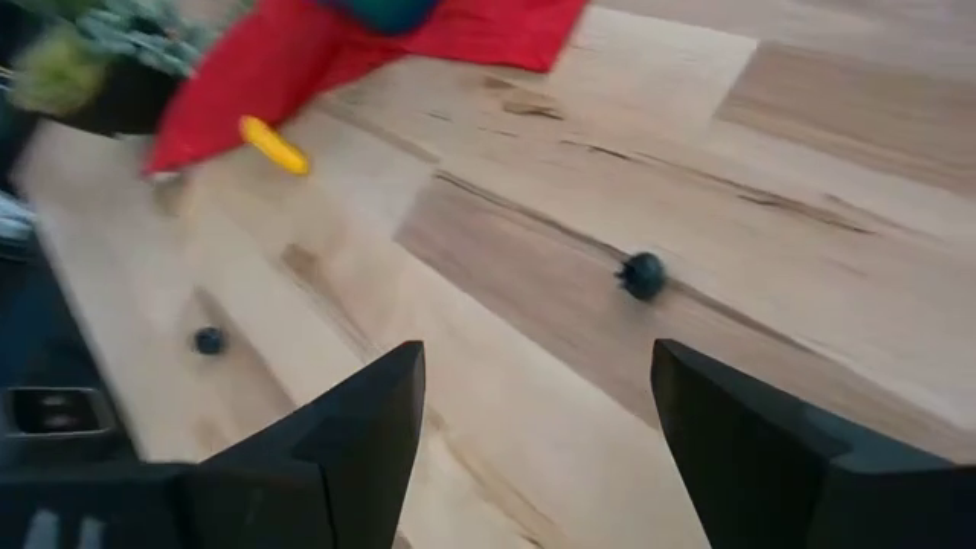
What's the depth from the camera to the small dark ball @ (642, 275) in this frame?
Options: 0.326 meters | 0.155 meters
0.155 meters
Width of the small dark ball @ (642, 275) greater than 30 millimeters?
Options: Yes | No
No
